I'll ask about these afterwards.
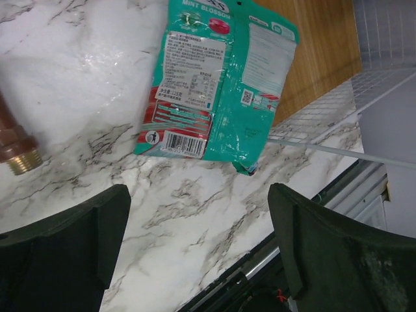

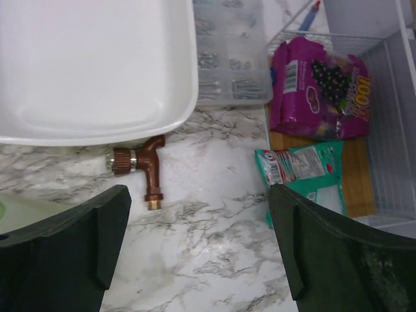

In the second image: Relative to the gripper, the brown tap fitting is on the left.
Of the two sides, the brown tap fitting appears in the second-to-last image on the left.
